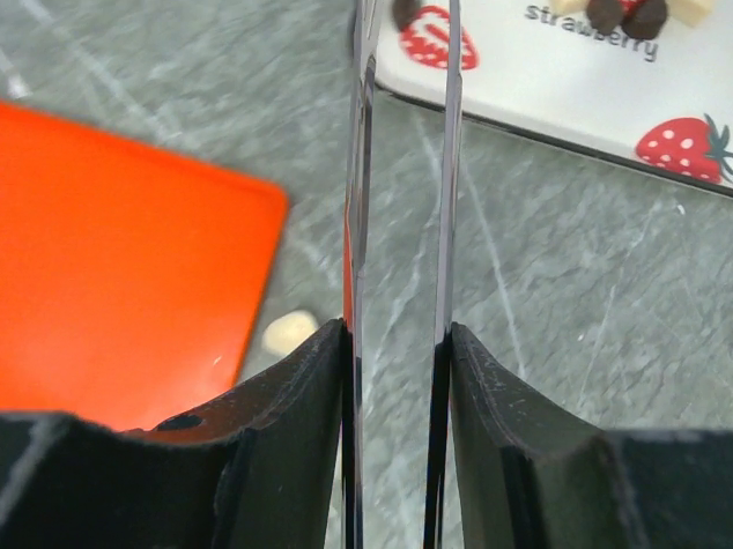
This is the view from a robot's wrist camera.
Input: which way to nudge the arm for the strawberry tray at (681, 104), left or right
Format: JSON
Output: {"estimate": "right"}
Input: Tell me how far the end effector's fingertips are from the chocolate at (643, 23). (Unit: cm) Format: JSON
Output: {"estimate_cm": 36}
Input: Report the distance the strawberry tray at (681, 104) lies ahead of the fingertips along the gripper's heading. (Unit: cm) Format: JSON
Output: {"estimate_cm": 27}
